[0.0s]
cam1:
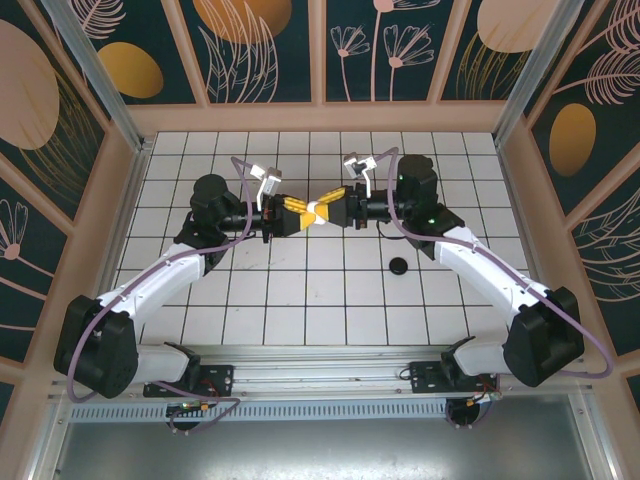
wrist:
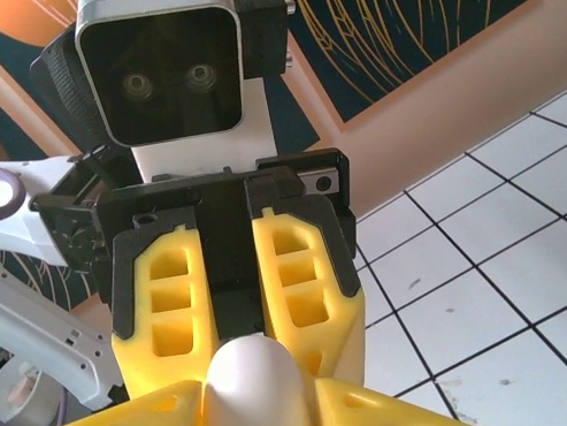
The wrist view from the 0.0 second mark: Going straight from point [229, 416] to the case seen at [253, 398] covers 0.005 m.
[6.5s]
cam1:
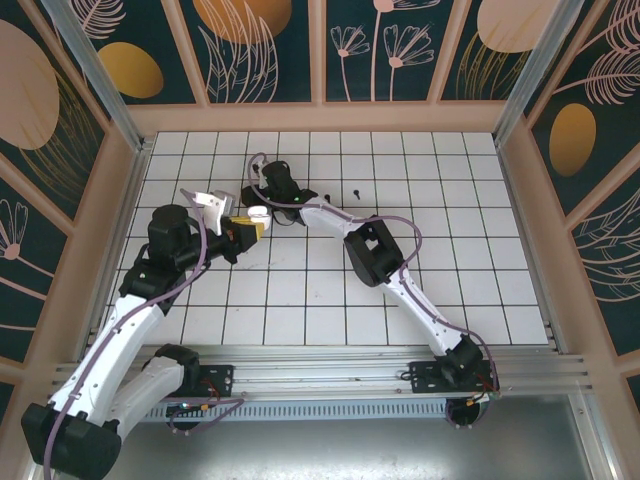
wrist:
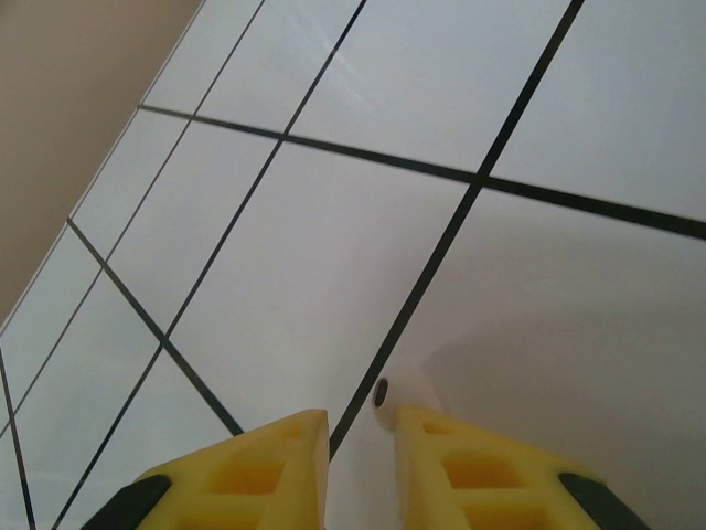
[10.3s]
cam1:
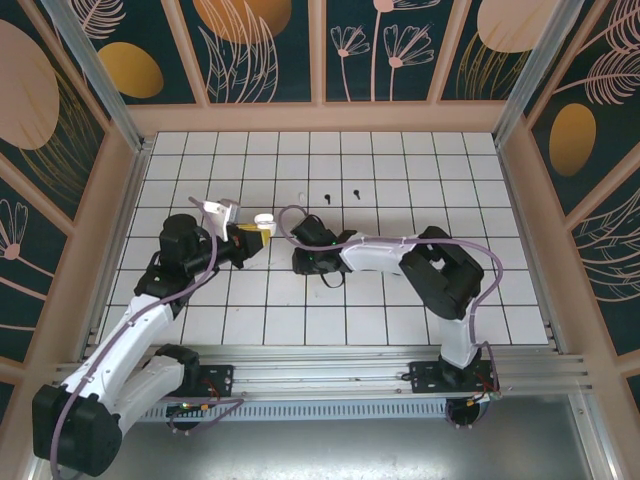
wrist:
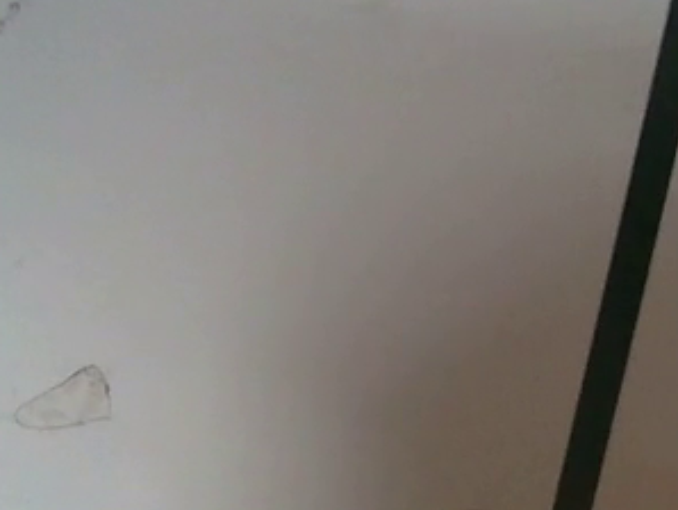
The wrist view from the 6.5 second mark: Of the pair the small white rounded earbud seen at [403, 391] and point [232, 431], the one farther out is point [232, 431].
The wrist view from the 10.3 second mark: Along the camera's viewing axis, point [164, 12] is 0.113 m out.
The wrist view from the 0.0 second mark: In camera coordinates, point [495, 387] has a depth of 0.398 m.
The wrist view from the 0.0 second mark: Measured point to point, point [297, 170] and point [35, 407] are 0.748 m apart.
